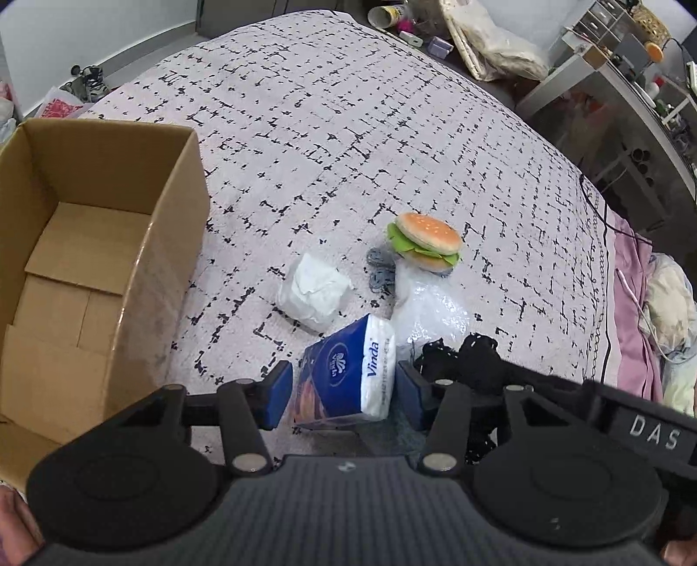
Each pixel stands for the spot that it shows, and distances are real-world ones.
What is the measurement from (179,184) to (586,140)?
97.8 cm

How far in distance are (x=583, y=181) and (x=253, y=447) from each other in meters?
0.66

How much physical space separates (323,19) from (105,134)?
0.50 m

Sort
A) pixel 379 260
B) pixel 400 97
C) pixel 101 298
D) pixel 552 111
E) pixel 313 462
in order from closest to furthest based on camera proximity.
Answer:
pixel 313 462, pixel 101 298, pixel 379 260, pixel 400 97, pixel 552 111

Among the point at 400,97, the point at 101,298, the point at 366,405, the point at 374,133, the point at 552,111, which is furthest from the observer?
the point at 552,111

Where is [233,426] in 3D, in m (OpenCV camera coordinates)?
(-0.028, 0.034, 0.073)

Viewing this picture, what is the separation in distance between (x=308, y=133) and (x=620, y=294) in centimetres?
52.7

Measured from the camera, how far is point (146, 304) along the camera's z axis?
0.13 metres

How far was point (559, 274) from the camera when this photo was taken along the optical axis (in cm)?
31.6

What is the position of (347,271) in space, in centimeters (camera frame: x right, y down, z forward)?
(0.2, -1.4, 24.6)

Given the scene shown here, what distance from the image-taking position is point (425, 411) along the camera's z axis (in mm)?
95

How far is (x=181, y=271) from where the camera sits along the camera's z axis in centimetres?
17.7

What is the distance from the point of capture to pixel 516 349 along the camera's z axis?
0.25m

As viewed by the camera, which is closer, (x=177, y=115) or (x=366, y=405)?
(x=366, y=405)

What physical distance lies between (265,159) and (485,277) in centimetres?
22.6

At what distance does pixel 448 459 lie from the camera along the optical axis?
60 mm

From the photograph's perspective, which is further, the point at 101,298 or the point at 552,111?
the point at 552,111

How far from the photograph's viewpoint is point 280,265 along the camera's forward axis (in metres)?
0.23

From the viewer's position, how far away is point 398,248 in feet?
0.71

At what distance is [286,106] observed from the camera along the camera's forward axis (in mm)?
304

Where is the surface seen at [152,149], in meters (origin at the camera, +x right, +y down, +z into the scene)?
(-0.116, -0.085, 0.157)

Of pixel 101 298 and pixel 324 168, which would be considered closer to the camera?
pixel 101 298

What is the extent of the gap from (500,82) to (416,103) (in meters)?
0.46
